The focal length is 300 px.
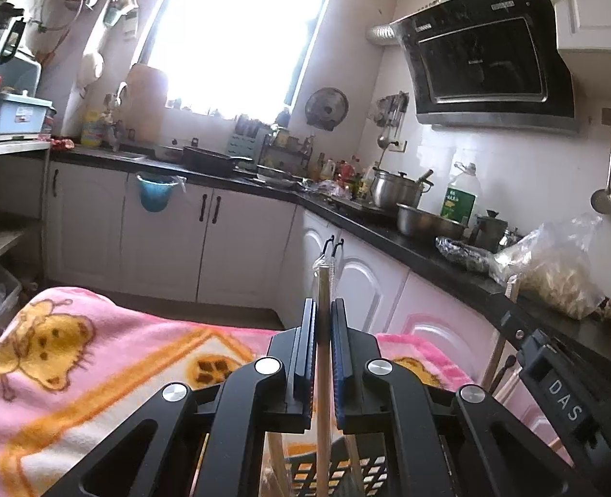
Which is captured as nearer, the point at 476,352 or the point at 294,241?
the point at 476,352

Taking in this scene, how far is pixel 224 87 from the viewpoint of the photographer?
1.69m

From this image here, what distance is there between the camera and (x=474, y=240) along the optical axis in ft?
3.06

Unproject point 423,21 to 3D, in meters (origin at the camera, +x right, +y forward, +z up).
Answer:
(0.530, 0.997, 1.043)

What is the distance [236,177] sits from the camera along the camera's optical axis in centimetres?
142.3

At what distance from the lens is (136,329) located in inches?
16.20

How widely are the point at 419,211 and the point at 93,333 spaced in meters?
0.90

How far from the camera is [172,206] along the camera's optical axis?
4.040ft

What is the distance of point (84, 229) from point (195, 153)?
66.9cm

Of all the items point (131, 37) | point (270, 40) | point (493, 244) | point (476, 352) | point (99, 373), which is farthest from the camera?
point (270, 40)

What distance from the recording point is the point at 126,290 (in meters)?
1.27

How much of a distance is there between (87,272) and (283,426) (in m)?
1.53

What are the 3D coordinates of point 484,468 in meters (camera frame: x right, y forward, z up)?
(0.035, 0.039, -0.045)

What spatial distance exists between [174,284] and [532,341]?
1465mm

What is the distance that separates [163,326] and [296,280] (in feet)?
3.11

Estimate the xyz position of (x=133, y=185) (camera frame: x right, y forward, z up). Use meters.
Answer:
(-0.759, 1.135, 0.266)

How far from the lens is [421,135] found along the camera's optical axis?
58.47 inches

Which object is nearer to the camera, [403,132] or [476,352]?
[476,352]

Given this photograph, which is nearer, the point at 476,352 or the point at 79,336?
the point at 79,336

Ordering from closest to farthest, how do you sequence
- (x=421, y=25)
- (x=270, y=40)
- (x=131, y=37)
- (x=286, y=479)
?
(x=286, y=479) < (x=421, y=25) < (x=131, y=37) < (x=270, y=40)

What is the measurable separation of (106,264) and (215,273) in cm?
55.9

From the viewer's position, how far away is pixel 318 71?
179.1cm

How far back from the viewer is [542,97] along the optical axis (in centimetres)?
72.1
